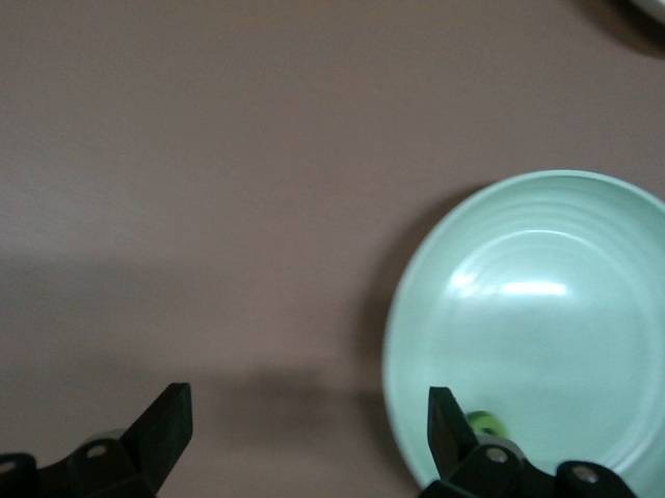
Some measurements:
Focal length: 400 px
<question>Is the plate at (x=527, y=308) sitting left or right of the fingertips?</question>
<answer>Right.</answer>
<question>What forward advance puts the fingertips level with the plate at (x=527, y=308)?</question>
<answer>7 cm.</answer>
